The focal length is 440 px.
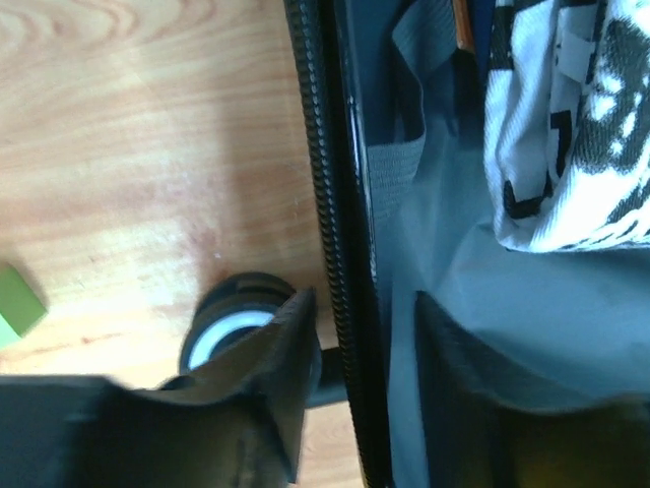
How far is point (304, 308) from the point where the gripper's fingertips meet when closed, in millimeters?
33

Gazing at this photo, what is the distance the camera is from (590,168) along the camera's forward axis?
101 mm

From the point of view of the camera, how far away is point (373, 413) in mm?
101

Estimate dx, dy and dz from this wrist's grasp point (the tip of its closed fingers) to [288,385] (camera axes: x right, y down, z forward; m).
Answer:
(-0.021, 0.010, -0.059)

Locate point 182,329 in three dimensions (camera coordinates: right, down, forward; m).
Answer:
(-0.066, 0.040, 0.213)

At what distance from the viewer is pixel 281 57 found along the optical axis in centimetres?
18.4

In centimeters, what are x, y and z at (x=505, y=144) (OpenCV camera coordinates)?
(5.6, -3.1, 13.2)

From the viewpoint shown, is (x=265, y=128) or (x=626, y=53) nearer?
(x=626, y=53)

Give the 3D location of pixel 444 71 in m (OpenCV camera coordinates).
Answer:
(0.045, -0.064, 0.160)

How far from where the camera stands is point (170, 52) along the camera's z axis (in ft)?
0.58

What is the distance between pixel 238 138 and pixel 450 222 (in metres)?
0.10

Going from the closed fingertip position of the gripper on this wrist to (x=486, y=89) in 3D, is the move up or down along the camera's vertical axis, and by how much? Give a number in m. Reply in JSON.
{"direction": "up", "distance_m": 0.068}

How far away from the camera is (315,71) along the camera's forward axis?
0.07 metres

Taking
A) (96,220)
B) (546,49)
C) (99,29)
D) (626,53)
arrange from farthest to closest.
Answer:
(96,220)
(99,29)
(546,49)
(626,53)

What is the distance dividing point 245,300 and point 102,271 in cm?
7.4

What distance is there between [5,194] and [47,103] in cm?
4.0

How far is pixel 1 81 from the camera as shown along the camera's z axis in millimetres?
173

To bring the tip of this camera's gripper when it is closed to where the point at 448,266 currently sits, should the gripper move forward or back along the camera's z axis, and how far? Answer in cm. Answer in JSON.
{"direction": "forward", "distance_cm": 5.3}

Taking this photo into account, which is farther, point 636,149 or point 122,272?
point 122,272

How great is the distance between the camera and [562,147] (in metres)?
0.11

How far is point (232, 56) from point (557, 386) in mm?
168

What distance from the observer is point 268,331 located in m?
0.10

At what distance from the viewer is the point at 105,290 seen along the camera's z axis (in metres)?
0.20

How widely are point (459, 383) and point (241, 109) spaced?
150mm

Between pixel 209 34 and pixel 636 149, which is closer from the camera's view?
pixel 636 149

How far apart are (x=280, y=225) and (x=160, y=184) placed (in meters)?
0.05

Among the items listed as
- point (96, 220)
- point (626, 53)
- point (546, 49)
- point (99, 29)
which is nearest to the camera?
point (626, 53)
